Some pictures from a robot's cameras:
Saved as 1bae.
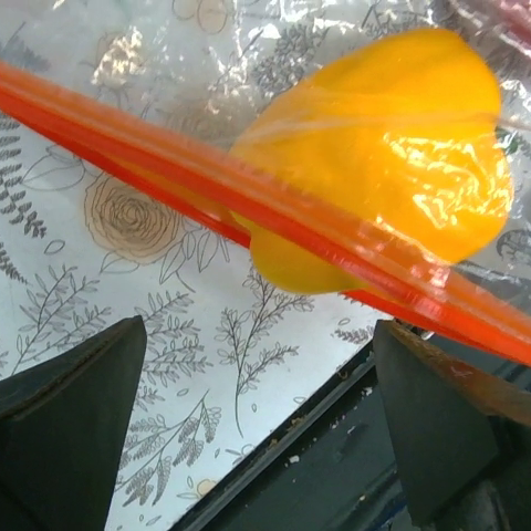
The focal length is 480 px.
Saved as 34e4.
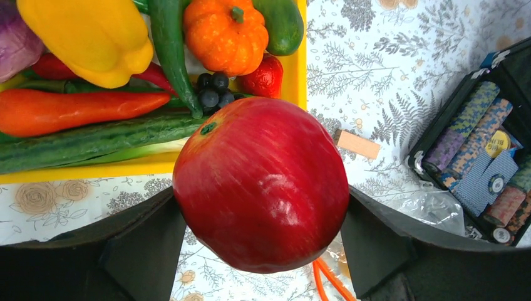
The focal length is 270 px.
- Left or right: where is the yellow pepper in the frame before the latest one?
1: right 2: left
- 1
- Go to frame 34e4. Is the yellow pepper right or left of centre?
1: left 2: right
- 1
